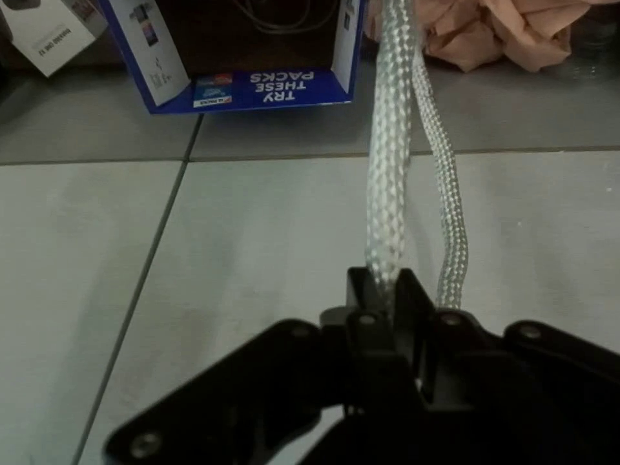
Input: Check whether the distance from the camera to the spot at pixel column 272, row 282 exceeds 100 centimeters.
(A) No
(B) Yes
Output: A
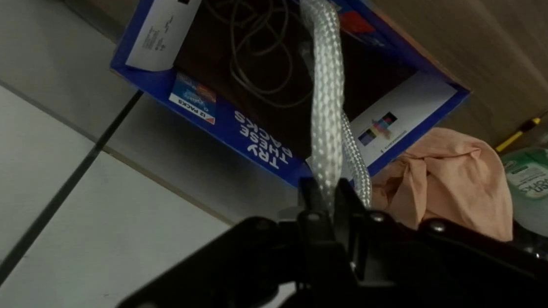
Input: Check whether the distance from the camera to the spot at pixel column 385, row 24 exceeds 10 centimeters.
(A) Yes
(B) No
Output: A
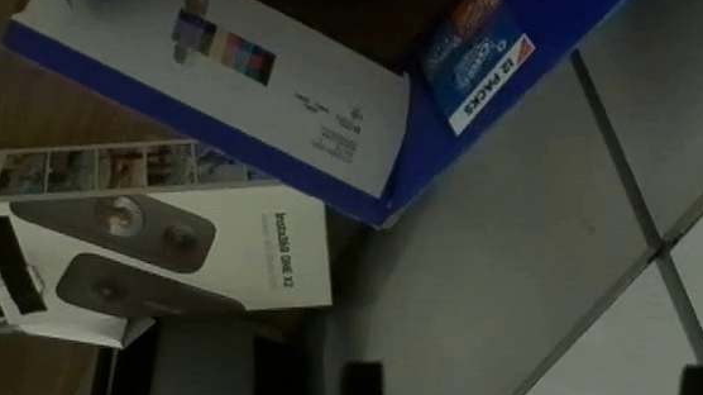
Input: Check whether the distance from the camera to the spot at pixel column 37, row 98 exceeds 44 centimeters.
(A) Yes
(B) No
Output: A
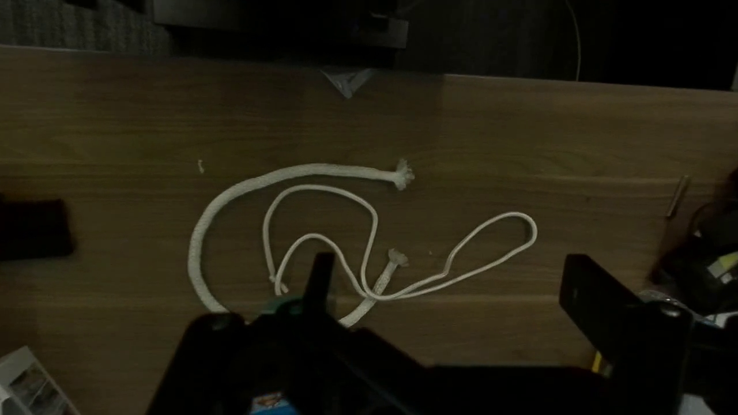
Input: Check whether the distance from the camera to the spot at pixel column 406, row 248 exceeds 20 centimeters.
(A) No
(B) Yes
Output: B
